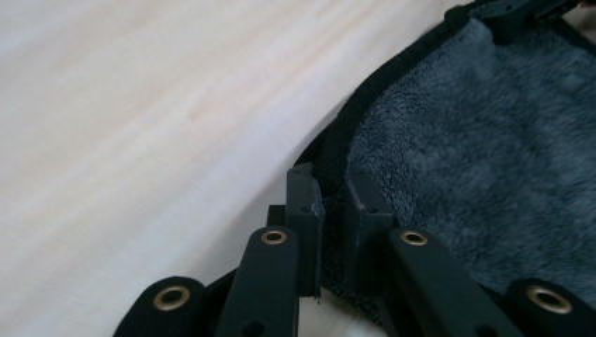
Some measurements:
In this image, the depth of the spot at column 208, row 215 is roughly 0.122 metres.
The spot at column 534, row 233 has a depth from the camera of 0.105 metres.
The estimated depth of the spot at column 128, row 186 from the camera is 0.125 metres.
When the spot at column 449, row 152 and the spot at column 495, row 243 are compared by camera distance, the farther is the spot at column 449, row 152.
The distance from the camera to the spot at column 565, row 148 comes out to 0.137 metres.
A straight line from the spot at column 565, row 148 to the spot at column 449, row 152 would be 0.058 metres long.
The straight-line distance between the spot at column 208, row 215 and the spot at column 128, row 186 is 0.036 metres.
The camera is separated from the spot at column 346, row 127 by 0.107 metres.
